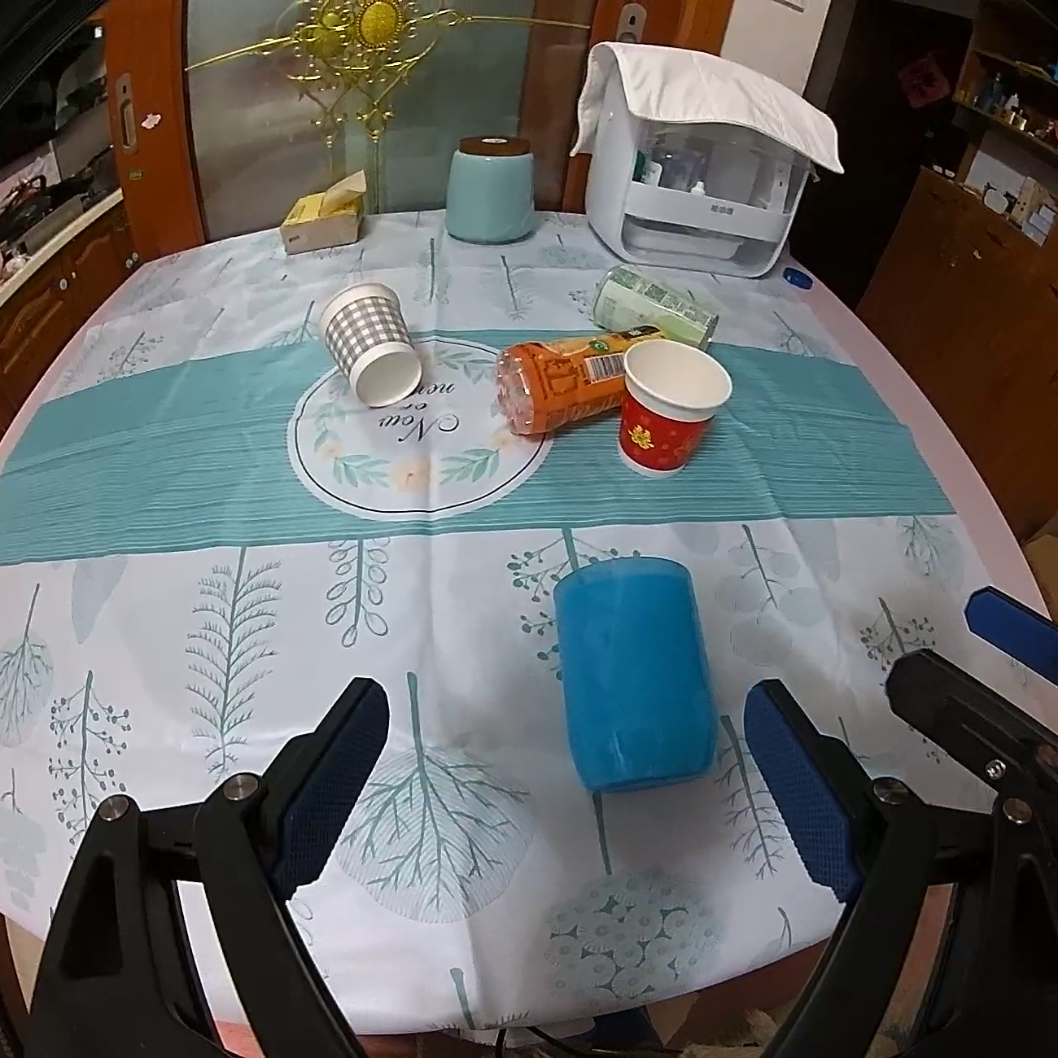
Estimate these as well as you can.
Does the grey checked paper cup @ (361, 325) lie closer to the camera than the teal canister, or farther from it? Format: JSON

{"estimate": "closer"}

To get the teal canister over to the blue cup @ (637, 699), would it have to move closer to the camera or farther from the camera? Format: JSON

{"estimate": "closer"}

If the grey checked paper cup @ (361, 325) were picked up and set down at the blue cup @ (637, 699), which way would it have moved across the image: left or right? Format: JSON

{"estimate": "right"}

Is the blue cup @ (637, 699) too wide to grasp if the fingers open to 5.6 in? Format: JSON

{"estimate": false}

Vertical direction only, in the image: which way is the grey checked paper cup @ (361, 325) from the blue cup @ (637, 699), up or down? Format: JSON

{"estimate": "up"}

